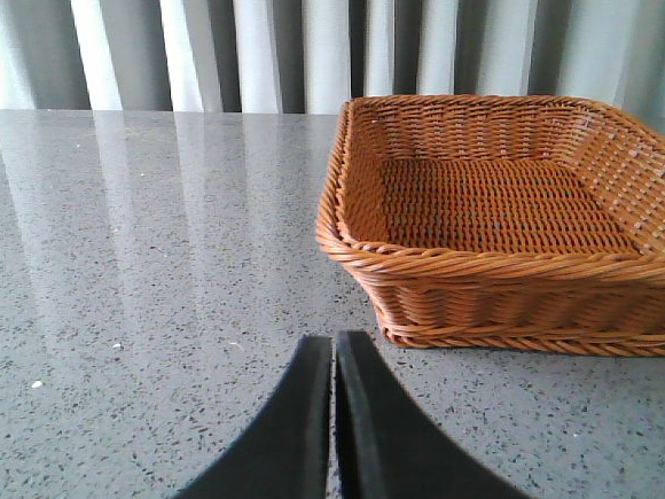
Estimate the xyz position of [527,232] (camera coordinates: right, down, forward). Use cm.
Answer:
(14.5, -1.3, 41.7)

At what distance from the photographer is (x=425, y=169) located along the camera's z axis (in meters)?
0.531

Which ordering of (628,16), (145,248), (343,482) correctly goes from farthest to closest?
(628,16) > (145,248) > (343,482)

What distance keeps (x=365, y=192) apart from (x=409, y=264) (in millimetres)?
155

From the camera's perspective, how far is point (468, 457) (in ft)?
0.231

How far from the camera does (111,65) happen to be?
2.400 feet

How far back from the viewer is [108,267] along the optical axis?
40.2 cm

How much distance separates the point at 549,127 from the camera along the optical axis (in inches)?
20.65

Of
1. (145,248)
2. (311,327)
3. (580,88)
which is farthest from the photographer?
(580,88)

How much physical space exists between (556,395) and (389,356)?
0.280 ft

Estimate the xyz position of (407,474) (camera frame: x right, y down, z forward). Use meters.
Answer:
(0.009, 0.026, 0.066)

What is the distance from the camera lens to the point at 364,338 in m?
0.108

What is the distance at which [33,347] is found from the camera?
325mm

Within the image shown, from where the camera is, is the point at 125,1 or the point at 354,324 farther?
the point at 125,1

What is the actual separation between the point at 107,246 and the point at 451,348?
0.884 feet

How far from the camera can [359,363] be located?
0.097 metres

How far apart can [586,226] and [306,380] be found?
0.387 metres

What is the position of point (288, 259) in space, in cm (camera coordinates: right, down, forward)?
(-3.2, 0.7, 40.5)

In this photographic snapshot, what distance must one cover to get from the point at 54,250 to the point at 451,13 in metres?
0.534

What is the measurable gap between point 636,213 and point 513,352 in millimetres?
178

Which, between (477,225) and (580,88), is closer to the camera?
(477,225)

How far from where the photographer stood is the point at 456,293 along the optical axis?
274 mm

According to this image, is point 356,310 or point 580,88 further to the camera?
point 580,88
